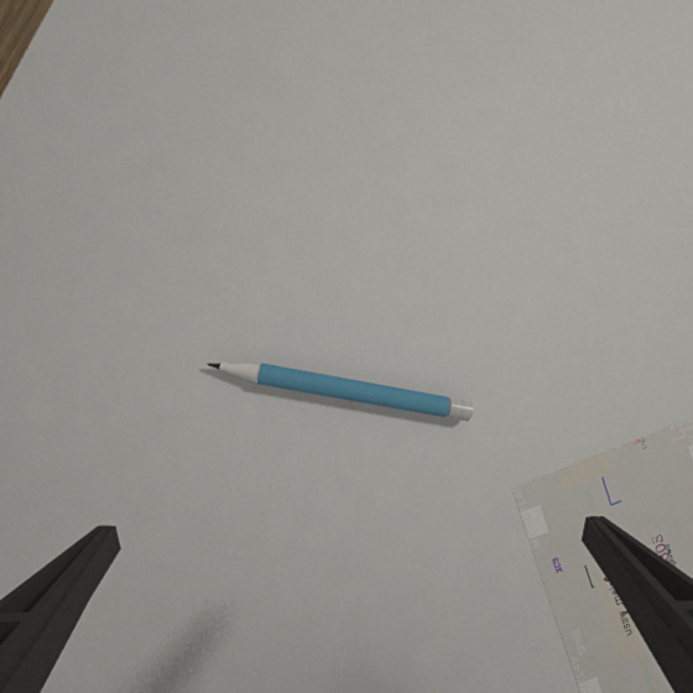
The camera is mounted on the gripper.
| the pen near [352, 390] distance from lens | 19.4 centimeters |
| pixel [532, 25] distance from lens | 20.4 centimeters |
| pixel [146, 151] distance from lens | 19.2 centimeters |
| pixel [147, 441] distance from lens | 19.7 centimeters |
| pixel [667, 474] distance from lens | 21.8 centimeters |
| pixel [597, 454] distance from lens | 21.5 centimeters |
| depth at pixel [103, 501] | 19.6 centimeters |
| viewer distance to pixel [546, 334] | 21.0 centimeters |
